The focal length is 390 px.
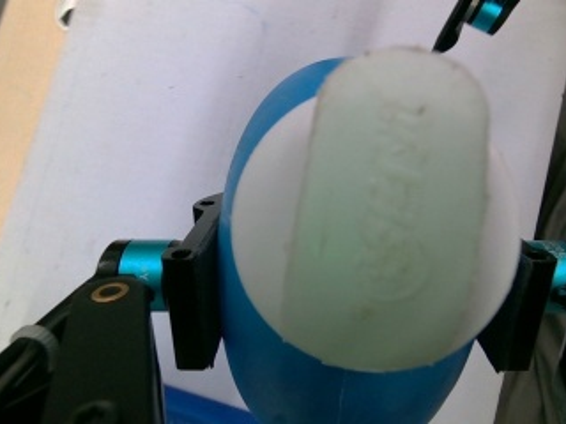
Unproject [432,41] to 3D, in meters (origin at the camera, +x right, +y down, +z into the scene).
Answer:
(0.151, -0.172, 0.377)

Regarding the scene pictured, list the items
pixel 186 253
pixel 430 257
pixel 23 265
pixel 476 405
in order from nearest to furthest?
1. pixel 430 257
2. pixel 186 253
3. pixel 476 405
4. pixel 23 265

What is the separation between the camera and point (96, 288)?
7.5 cm

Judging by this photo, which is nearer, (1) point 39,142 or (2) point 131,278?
(2) point 131,278

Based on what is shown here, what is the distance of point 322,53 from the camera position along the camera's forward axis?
386mm

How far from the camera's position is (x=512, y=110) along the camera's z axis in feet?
1.196

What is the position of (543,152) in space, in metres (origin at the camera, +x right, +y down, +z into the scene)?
(0.256, -0.058, 0.358)

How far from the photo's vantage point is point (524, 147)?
0.360 metres

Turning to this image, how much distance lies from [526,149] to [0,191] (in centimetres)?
54.2

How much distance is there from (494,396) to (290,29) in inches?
16.08

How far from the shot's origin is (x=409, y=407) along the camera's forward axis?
0.081 metres

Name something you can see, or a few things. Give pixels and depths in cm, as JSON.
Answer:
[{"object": "white cap", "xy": [382, 219], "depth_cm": 5.7}]

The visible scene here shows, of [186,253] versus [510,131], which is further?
[510,131]

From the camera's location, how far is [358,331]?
6.1cm

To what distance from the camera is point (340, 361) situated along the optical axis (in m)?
0.063

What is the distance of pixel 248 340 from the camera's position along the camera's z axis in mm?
84

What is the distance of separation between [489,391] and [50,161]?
0.483m
